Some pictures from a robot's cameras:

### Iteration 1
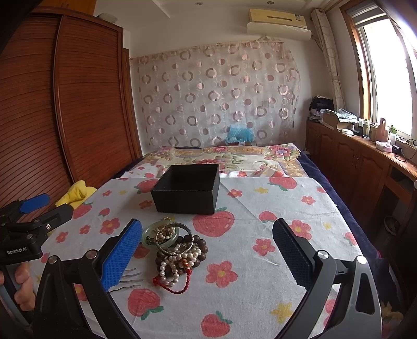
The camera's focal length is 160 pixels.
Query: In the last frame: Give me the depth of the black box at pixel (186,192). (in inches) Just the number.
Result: 12

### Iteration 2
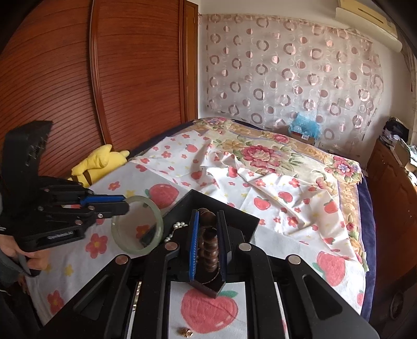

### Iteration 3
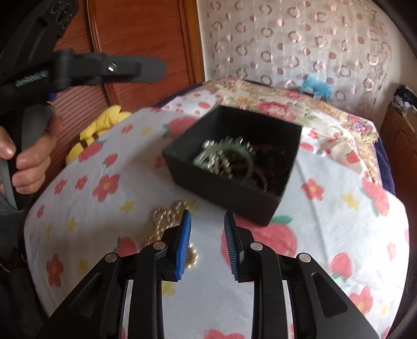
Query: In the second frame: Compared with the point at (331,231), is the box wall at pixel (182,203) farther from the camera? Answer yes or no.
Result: no
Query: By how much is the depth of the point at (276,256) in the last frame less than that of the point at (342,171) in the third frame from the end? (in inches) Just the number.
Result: 41
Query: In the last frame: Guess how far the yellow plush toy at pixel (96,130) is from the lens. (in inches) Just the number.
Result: 20
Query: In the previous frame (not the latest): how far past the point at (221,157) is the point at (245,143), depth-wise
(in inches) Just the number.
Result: 8
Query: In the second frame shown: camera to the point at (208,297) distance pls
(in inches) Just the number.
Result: 7
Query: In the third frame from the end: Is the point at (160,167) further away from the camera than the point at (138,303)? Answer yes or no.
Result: yes
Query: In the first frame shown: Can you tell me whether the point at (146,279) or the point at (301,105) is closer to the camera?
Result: point at (146,279)
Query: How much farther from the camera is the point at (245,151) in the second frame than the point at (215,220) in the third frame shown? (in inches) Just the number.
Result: 34
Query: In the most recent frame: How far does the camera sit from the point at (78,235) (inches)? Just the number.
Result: 6
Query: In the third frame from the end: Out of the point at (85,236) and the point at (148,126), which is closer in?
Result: point at (85,236)
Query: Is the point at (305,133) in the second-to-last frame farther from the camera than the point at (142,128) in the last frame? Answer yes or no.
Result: yes
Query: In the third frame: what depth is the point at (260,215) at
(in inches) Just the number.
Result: 6
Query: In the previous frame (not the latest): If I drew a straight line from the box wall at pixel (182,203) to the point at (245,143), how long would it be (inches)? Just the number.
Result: 37
